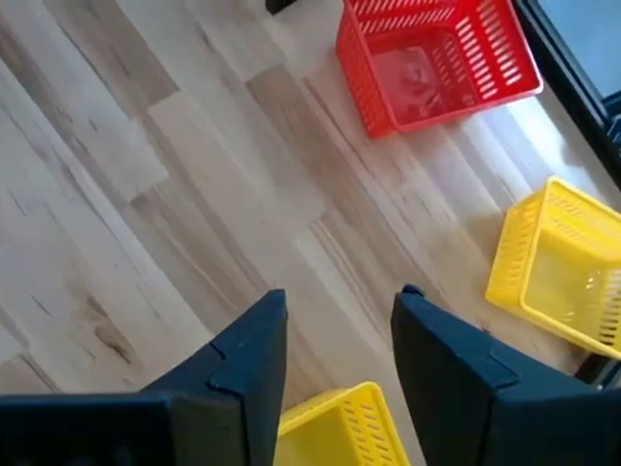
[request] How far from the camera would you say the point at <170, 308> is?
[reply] about 28 centimeters
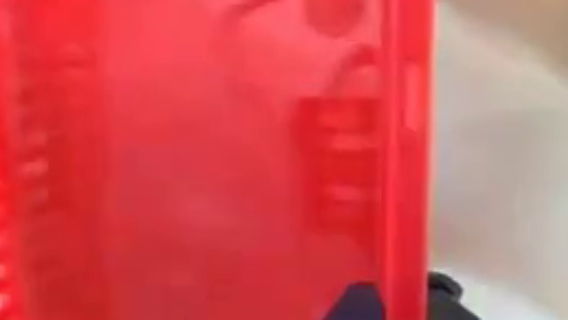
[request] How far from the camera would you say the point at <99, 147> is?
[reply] about 17 centimeters
